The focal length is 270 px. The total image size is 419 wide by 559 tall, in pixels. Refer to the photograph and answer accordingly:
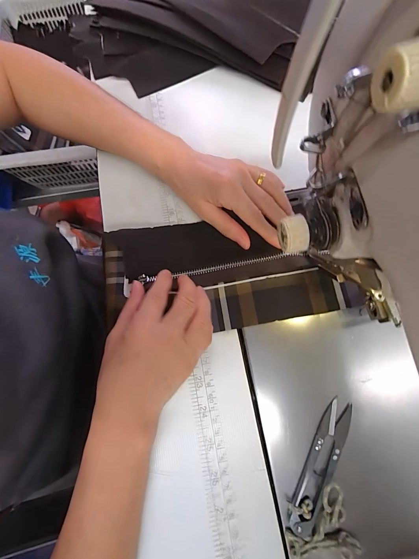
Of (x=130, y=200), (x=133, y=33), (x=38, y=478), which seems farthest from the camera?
(x=133, y=33)

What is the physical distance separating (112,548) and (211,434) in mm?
98

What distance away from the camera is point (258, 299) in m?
0.263

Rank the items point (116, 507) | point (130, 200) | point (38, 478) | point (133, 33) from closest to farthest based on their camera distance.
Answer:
point (116, 507) < point (38, 478) < point (130, 200) < point (133, 33)

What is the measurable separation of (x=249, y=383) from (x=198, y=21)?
0.417 meters

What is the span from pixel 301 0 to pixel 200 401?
45.2cm

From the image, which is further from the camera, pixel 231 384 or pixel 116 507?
pixel 231 384

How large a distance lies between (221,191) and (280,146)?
127 millimetres

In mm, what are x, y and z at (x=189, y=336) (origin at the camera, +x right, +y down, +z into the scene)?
(-16, 46, 218)

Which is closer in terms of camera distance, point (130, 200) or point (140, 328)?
point (140, 328)

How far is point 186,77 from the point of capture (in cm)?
34.2

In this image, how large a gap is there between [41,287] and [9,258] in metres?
0.031

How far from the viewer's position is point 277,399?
14.57 inches

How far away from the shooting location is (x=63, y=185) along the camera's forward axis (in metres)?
0.583

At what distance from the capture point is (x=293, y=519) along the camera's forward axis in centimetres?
20.8

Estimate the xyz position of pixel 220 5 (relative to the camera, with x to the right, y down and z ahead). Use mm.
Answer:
(14, -331, 325)

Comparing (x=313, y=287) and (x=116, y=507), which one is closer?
(x=116, y=507)

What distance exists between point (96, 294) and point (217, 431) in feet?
0.839

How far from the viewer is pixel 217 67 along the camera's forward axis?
340mm

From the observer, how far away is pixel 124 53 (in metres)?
0.341

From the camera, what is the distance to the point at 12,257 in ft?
0.693

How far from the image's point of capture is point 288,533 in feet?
0.675

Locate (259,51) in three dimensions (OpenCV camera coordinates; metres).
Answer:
(0.059, -0.269, 0.317)
